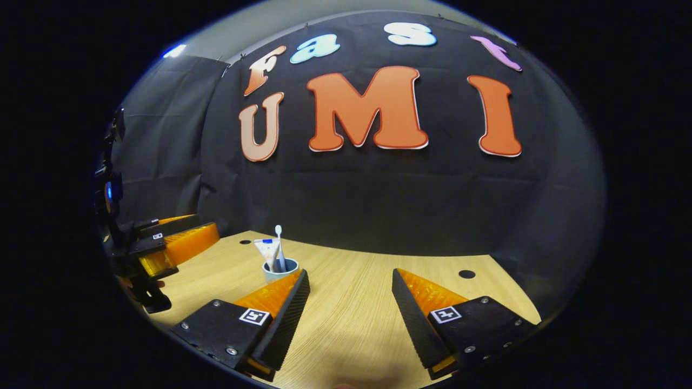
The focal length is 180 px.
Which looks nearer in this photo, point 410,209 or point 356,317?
point 356,317

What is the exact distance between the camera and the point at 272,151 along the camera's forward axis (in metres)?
0.613

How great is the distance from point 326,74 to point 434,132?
424mm

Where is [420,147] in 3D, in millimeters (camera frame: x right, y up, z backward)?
(201, 161, -423)

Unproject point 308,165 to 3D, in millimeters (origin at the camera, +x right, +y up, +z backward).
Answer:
(-131, 133, -573)

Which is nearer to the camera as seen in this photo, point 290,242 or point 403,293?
point 403,293

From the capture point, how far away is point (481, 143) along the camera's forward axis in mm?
347

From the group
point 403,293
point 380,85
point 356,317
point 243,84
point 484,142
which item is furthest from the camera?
point 243,84

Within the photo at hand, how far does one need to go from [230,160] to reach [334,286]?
0.826 meters

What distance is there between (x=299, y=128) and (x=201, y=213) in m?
0.819

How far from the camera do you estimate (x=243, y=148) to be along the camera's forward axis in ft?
2.230

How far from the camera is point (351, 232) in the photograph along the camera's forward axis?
589 millimetres

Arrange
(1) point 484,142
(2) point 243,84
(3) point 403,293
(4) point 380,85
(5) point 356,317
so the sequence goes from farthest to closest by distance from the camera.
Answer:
(2) point 243,84, (4) point 380,85, (1) point 484,142, (5) point 356,317, (3) point 403,293

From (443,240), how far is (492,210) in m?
0.191

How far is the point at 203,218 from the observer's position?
0.762m

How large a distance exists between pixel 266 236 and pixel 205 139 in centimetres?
74.2

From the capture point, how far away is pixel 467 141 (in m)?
0.364

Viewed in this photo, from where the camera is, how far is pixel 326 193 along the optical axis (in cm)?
58.0

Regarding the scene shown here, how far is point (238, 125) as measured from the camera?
26.59 inches

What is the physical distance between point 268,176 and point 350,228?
0.407 m

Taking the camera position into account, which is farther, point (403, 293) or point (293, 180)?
point (293, 180)

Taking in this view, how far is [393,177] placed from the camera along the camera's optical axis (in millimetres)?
480

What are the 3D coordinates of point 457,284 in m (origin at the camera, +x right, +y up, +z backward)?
(0.297, -0.263, -0.344)
